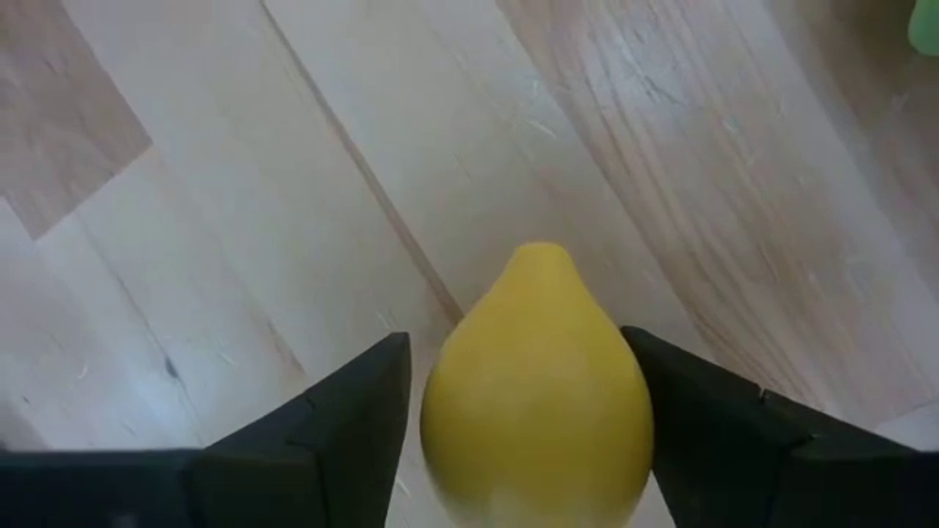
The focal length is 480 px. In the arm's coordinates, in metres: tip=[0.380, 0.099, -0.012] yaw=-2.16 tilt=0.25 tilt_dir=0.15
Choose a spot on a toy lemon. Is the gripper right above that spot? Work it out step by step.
Toy lemon: at (536, 385)
Where the gripper would land: (518, 347)
Gap right in the image: about 0.005 m
Gap up in the image: about 0.005 m (measured in the arm's xy plane; from this camera angle, the point appears below the landing spot)
Image right, in the arm's axes = (cos(yaw), sin(yaw)) = (cos(-2.16), sin(-2.16)) = (-0.556, -0.831)
Image up, in the arm's axes = (-sin(yaw), cos(yaw)) = (0.831, -0.556)
Move = gap right * image right + gap up * image up = 0.005 * (-0.556, -0.831) + 0.005 * (0.831, -0.556) = (0.001, -0.007) m
Goal = tip + move = (0.380, 0.099) + (0.001, -0.007) = (0.381, 0.092) m
Length of the move = sqrt(0.001^2 + (-0.007)^2) = 0.007 m
Lined up (within 0.02 m)? 0.007 < 0.02, so yes
